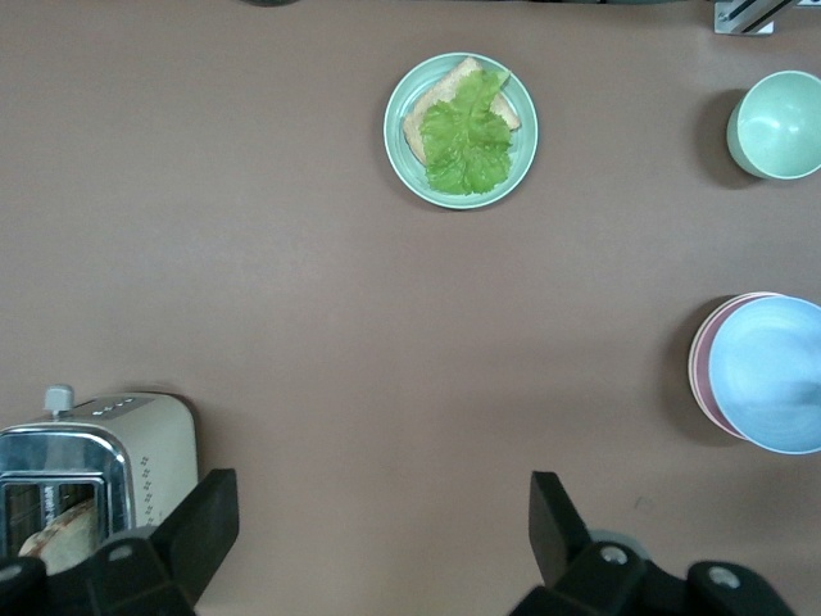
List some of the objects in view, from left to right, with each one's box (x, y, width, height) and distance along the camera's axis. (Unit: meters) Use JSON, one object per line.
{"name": "white toaster", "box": [0, 386, 198, 171], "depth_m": 0.503}
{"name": "bread slice", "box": [19, 499, 78, 76], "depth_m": 0.482}
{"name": "mint green plate", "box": [384, 53, 155, 156], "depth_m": 0.640}
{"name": "bread slice", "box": [403, 56, 118, 108], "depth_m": 0.629}
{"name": "green lettuce leaf", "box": [421, 71, 91, 124], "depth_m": 0.630}
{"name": "pink plate", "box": [688, 293, 91, 147], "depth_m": 0.654}
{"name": "light blue plate", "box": [709, 296, 112, 158], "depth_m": 0.662}
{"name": "mint green bowl", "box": [727, 71, 94, 109], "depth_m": 0.666}

